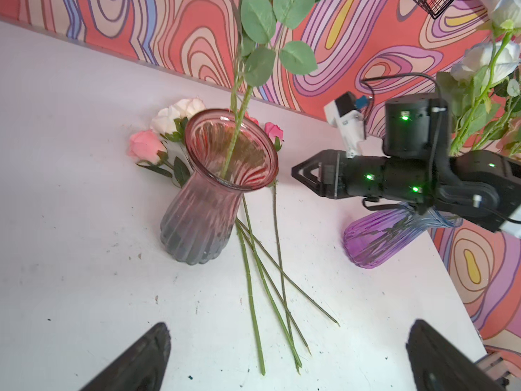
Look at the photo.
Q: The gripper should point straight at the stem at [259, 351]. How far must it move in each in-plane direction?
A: left by 3.9 centimetres, down by 26.8 centimetres
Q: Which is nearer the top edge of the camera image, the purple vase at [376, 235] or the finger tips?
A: the purple vase at [376, 235]
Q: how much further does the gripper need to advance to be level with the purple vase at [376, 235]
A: 35.3 centimetres
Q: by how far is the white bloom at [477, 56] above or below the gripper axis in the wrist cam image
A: up by 10.5 centimetres
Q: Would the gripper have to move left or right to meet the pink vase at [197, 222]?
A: left
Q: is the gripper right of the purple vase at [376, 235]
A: nope
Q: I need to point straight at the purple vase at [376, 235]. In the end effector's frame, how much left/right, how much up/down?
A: right by 19.2 centimetres, down by 19.9 centimetres
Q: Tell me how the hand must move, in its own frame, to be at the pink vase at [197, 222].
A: left by 10.8 centimetres, down by 6.9 centimetres, forward by 19.5 centimetres
